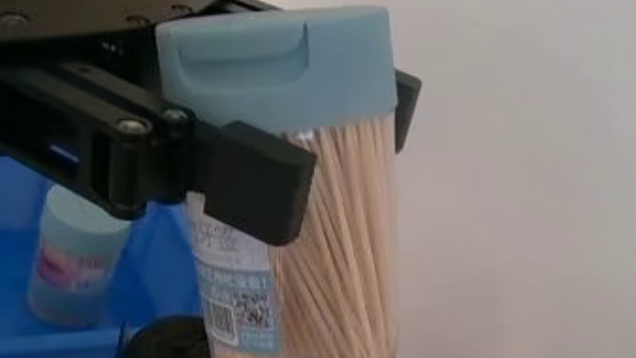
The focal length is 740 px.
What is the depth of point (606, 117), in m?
0.379
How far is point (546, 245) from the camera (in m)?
0.414
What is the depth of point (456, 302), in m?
0.469
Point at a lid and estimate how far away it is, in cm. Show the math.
Location: (281, 70)
Opposite edges: (163, 80), (392, 64)
Span in the image = √((392 - 163)² + (80 - 64)²) = 230 px
Actual span ≈ 4.6 cm
Distance = focal length · actual span / span in the image = 740 · 4.6 / 230 = 14.8 cm
